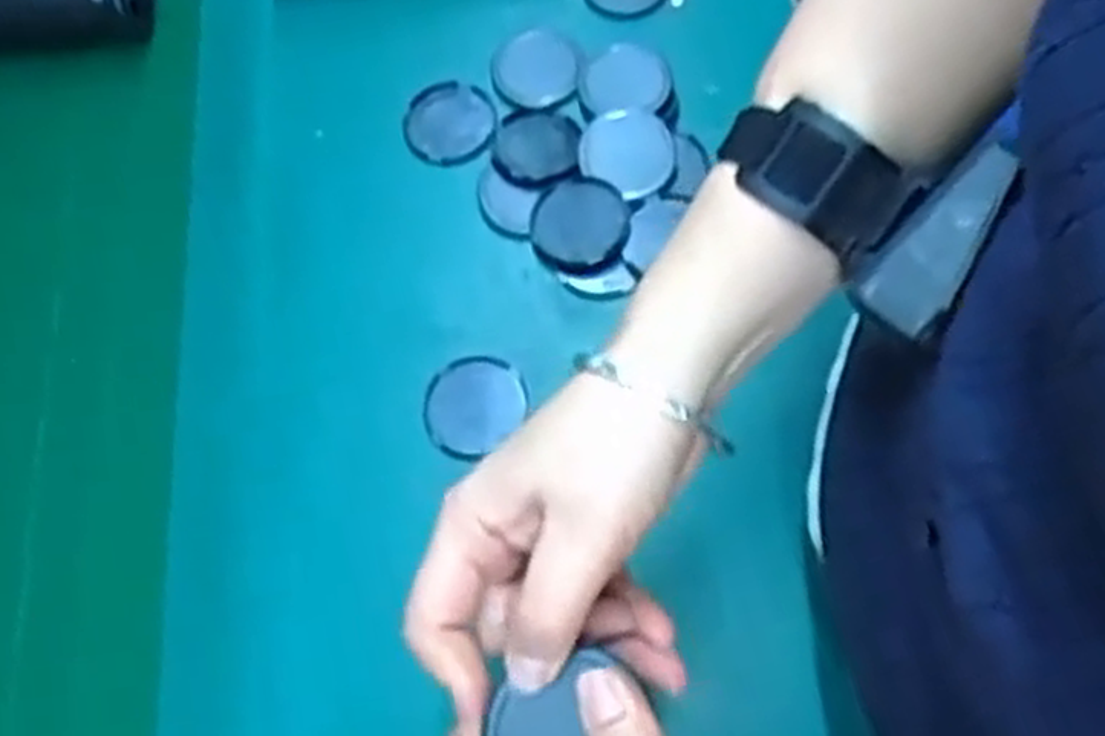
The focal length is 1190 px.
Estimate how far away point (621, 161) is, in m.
0.619
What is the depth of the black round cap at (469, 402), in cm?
57.4
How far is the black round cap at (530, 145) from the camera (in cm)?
63.2
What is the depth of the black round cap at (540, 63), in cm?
65.9
